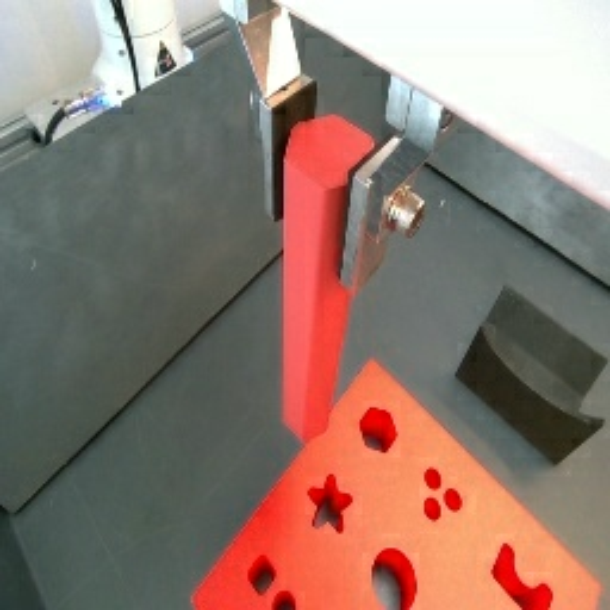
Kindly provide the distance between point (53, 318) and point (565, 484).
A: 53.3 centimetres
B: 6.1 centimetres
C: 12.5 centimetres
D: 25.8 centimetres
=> A: 53.3 centimetres
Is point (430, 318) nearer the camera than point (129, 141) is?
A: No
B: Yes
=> A: No
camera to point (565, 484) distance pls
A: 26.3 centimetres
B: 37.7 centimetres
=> B: 37.7 centimetres
